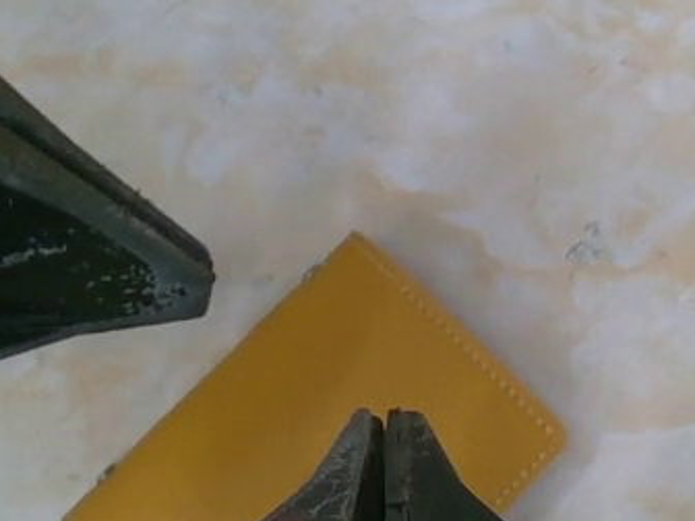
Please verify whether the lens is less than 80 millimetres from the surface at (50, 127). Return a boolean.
False
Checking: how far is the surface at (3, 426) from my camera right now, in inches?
9.8 inches.
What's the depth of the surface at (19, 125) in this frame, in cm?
16.6 centimetres.
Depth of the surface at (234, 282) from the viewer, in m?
0.248 metres.
